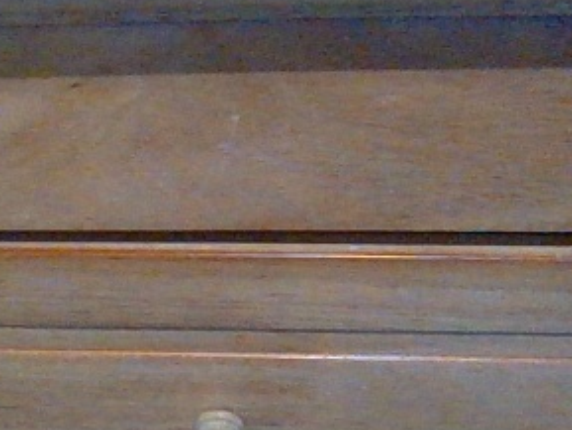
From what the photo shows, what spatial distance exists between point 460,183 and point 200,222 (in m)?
0.074

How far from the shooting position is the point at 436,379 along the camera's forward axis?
0.268m

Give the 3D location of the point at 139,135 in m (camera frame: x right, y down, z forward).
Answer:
(-0.040, -0.021, 0.218)

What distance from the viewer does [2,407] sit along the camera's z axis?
0.272 m

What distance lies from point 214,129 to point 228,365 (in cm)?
8.6

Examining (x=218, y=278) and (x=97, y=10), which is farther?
(x=218, y=278)

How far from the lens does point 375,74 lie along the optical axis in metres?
0.211

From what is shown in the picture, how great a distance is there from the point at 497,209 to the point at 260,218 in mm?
67

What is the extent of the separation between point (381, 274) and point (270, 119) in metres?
0.061

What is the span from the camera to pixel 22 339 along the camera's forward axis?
0.841 feet

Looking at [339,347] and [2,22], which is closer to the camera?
[2,22]

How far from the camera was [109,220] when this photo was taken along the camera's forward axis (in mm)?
234

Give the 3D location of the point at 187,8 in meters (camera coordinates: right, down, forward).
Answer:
(-0.024, -0.048, 0.194)

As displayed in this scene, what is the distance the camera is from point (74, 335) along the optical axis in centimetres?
25.5

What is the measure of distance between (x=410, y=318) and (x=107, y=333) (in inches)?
3.86

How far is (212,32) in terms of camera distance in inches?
8.03

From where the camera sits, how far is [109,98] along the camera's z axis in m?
0.212

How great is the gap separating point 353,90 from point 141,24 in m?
0.056

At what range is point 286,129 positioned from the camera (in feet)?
0.718

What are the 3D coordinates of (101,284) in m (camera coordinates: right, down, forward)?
(-0.058, 0.022, 0.244)

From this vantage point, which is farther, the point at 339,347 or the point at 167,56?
the point at 339,347
